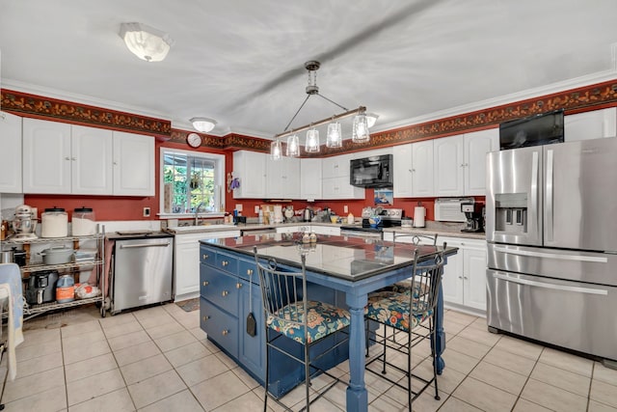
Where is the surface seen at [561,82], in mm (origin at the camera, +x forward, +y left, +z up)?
(2971, -2613, 1274)

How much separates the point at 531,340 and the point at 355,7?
10.7 feet

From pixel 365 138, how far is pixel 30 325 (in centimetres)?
396

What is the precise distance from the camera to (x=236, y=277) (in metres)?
2.24

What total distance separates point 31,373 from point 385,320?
2.72 meters

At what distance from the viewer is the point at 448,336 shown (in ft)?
9.42

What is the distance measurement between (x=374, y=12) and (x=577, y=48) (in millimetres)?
1839

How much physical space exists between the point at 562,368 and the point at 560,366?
0.09 ft

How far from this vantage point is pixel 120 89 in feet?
10.6

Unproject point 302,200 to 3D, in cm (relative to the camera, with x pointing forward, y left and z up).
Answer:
(611, 13, 12)

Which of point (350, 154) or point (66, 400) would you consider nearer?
point (66, 400)

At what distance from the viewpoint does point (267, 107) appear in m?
3.79

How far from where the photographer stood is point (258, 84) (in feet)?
10.1

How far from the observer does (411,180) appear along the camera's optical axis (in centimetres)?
429

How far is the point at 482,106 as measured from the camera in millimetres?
3564

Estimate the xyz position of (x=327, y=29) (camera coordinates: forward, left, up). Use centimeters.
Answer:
(212, -14, 130)

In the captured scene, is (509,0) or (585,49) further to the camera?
(585,49)

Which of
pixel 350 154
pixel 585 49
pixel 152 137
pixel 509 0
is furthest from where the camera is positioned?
pixel 350 154

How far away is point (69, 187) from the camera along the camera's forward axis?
3383 millimetres

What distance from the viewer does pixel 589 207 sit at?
7.99 ft

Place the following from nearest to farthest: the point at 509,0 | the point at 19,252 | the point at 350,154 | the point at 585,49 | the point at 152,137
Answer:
the point at 509,0 → the point at 585,49 → the point at 19,252 → the point at 152,137 → the point at 350,154

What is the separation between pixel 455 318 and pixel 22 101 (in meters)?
5.39

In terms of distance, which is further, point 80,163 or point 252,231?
point 252,231
